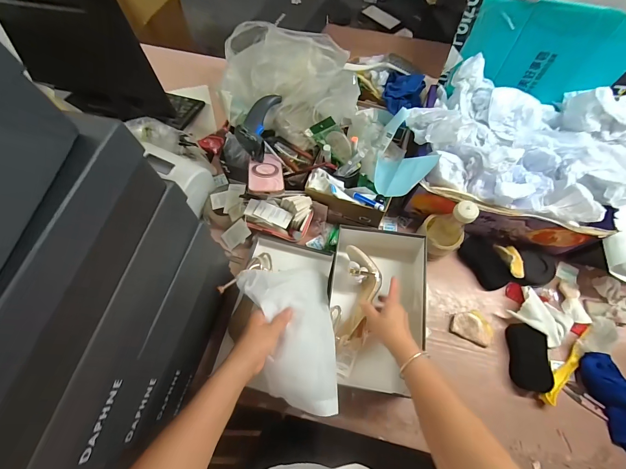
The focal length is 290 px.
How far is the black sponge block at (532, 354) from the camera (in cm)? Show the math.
Opposite edges: (524, 323), (534, 393)
Real size: about 14.4 cm
Size in pixels = sqrt((534 - 524)^2 + (393 - 323)^2) = 71 px
Distance = focal length * real size / size in pixels = 290 * 14.4 / 71 = 58.8 cm
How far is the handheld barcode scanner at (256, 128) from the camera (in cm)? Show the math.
Opposite edges: (273, 95), (252, 159)
Real size: about 15.3 cm
Size in pixels = sqrt((273 - 252)^2 + (159 - 95)^2) = 67 px
Distance = focal length * real size / size in pixels = 290 * 15.3 / 67 = 66.2 cm
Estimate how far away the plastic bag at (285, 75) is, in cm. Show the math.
Opposite edges: (220, 86), (358, 86)
Real size: about 32.5 cm
Size in pixels = 358 - 220 = 138 px
Distance = focal length * real size / size in pixels = 290 * 32.5 / 138 = 68.3 cm
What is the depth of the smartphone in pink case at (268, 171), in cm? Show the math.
Opposite edges: (265, 153), (265, 193)
Real size: about 8.7 cm
Size in pixels = 193 - 153 = 40 px
Distance = focal length * real size / size in pixels = 290 * 8.7 / 40 = 63.1 cm
